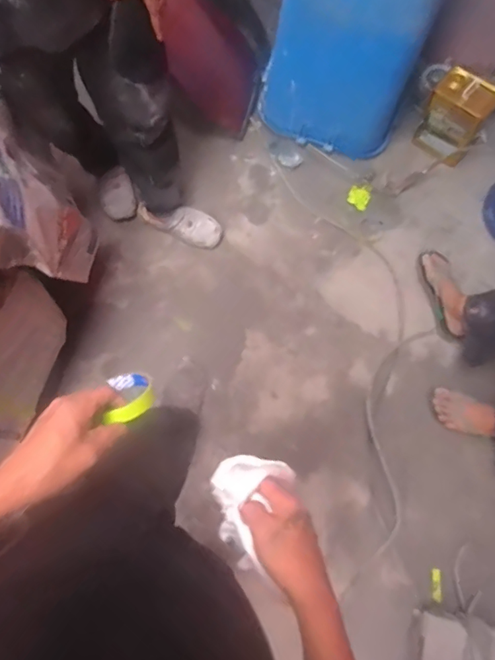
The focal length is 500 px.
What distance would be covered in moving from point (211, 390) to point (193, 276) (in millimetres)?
340

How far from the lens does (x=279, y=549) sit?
0.493 metres

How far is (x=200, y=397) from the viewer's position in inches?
52.20

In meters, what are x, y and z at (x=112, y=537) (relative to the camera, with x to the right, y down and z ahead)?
(-0.165, 0.250, 0.607)

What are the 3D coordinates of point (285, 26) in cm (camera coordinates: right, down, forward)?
(9.9, -78.9, 125.4)

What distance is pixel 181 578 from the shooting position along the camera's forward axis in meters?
0.576

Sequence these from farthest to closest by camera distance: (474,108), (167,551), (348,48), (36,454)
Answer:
(474,108) → (348,48) → (167,551) → (36,454)

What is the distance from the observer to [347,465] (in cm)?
126.8

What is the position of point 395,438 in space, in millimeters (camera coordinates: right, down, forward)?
(394, 287, 1379)

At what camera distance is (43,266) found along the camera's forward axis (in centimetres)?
90.1

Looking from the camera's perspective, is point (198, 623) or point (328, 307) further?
point (328, 307)

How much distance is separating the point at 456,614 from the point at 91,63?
1.474 meters

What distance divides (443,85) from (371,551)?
4.155 ft

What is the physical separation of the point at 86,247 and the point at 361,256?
31.18 inches

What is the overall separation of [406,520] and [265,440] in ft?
1.328

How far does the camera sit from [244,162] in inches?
60.13

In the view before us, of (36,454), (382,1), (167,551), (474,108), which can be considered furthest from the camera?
(474,108)

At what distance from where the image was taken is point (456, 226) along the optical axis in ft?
5.126

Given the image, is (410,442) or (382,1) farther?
(410,442)

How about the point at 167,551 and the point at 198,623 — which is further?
the point at 167,551

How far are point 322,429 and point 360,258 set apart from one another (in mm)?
516

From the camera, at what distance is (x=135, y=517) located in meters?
0.622

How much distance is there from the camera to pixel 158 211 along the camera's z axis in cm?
133.8
